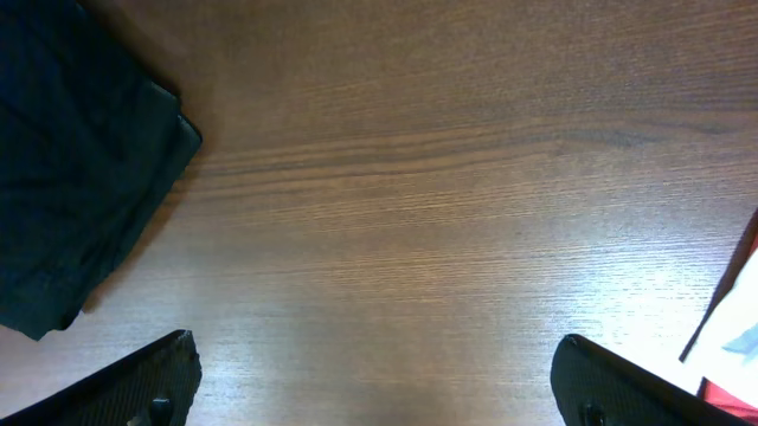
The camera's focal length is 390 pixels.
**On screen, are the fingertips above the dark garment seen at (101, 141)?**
no

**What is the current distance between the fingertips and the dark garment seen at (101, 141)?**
0.350 meters

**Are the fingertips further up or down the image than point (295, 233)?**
down

